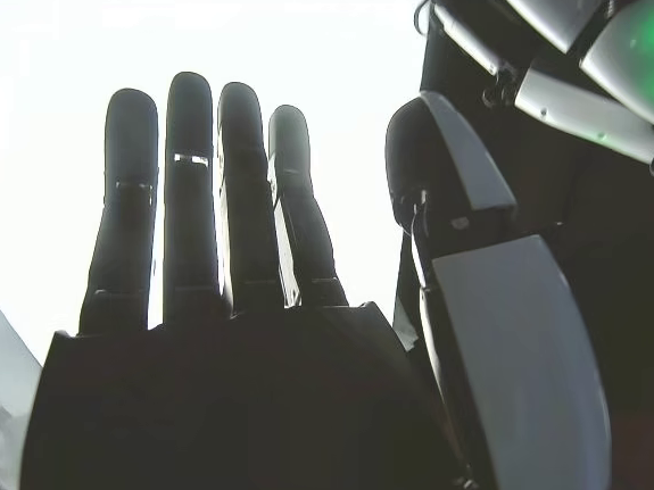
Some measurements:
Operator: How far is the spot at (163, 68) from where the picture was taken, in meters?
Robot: 0.306 meters or so.
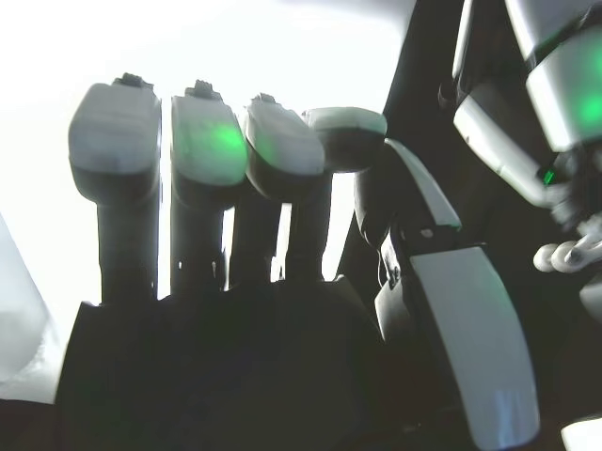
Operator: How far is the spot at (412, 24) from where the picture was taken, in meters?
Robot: 0.397 meters or so.
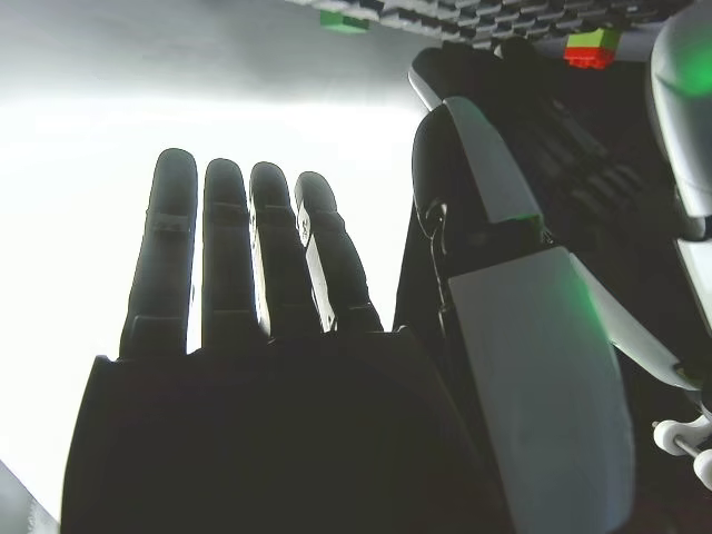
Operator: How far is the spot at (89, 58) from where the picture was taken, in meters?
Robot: 0.234 meters or so.
